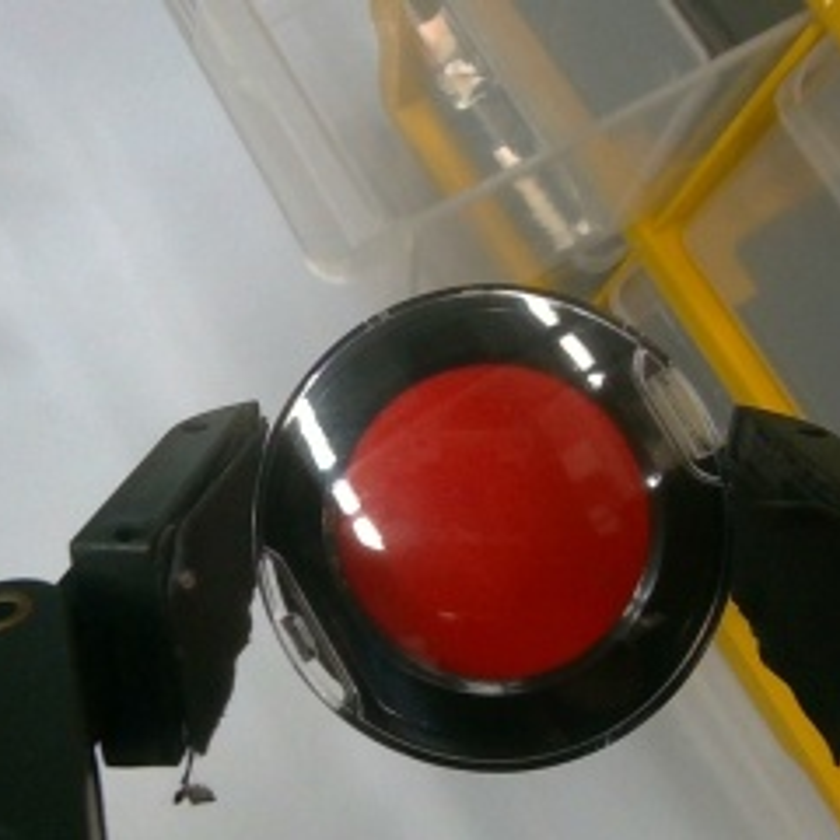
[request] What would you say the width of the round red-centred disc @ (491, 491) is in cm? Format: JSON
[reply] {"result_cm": 3.4}
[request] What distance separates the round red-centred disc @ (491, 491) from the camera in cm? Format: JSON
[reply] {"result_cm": 8.1}
